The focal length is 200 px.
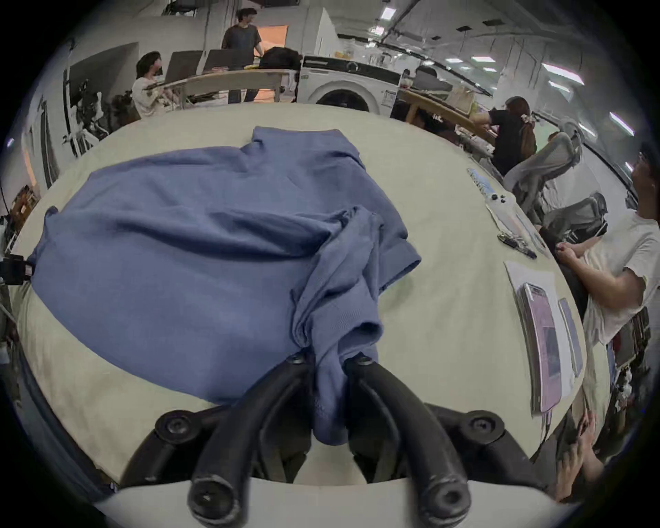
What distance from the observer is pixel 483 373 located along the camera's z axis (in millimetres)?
115

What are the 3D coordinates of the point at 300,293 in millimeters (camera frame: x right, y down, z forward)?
(-18, 18, 120)

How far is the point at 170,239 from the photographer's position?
0.404 feet

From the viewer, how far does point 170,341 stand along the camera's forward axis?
9.3cm

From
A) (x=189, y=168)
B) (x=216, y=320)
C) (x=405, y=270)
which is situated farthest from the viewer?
(x=189, y=168)

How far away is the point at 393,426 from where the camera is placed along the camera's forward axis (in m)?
0.05

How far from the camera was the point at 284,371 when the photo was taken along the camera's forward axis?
0.08 meters

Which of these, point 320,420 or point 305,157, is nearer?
point 320,420

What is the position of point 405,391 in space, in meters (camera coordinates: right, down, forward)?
(0.029, 0.049, 0.062)

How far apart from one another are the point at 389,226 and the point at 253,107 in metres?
0.43

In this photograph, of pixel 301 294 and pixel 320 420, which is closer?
pixel 320 420

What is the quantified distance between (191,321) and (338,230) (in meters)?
0.12

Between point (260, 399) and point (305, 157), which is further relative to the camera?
point (305, 157)

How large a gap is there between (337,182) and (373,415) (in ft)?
0.63

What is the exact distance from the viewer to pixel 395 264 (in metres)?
0.14

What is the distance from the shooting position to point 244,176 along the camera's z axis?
0.18 m

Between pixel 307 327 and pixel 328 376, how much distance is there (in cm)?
3.1

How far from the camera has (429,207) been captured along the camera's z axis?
22.0 cm

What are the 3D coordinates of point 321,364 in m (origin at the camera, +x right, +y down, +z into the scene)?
(-0.004, 0.047, 0.085)

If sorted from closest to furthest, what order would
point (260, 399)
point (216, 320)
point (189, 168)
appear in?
point (260, 399)
point (216, 320)
point (189, 168)

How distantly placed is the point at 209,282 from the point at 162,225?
0.07m

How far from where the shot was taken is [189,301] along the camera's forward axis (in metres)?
0.11

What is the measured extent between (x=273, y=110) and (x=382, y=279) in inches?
16.68
